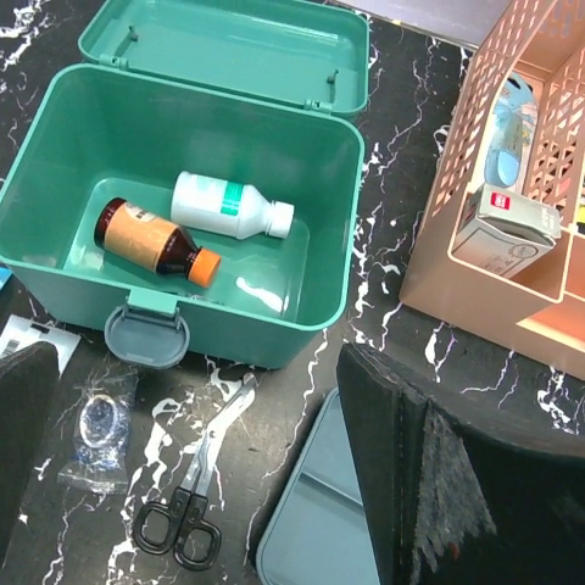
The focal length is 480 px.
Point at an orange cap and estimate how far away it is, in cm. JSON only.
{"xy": [206, 261], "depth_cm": 37.6}
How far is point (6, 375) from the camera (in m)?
0.112
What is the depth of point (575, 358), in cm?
37.9
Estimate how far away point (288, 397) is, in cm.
38.0
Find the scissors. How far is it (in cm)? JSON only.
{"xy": [185, 511], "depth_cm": 34.2}
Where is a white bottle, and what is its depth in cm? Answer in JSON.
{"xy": [217, 206], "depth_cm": 38.8}
